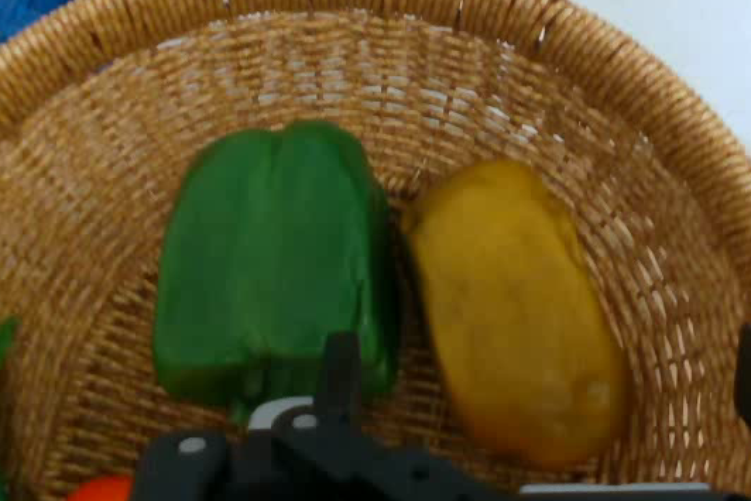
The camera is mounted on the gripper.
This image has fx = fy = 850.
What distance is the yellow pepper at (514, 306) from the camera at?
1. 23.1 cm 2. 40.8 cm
1. 23.1 cm
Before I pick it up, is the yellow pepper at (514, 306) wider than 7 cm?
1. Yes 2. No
2. No
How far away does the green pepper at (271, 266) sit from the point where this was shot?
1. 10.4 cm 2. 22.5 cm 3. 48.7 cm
2. 22.5 cm
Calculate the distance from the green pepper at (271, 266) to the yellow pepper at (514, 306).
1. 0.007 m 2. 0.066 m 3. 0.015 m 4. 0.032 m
2. 0.066 m
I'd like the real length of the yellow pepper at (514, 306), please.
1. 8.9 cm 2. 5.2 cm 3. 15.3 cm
1. 8.9 cm
